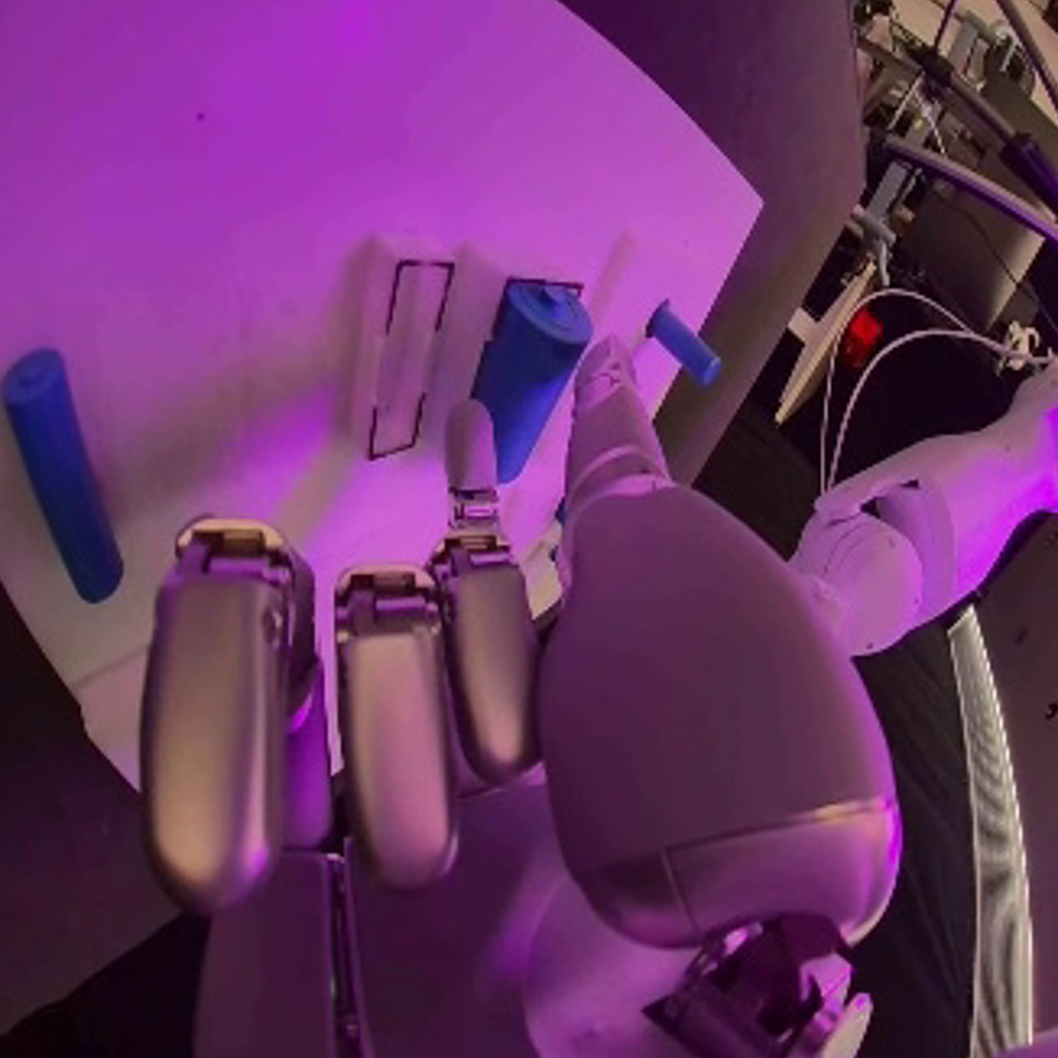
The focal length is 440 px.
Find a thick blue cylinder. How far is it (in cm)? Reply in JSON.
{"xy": [543, 332], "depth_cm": 12.7}
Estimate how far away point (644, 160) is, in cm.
15.6
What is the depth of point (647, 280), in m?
0.213
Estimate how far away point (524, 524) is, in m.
0.279
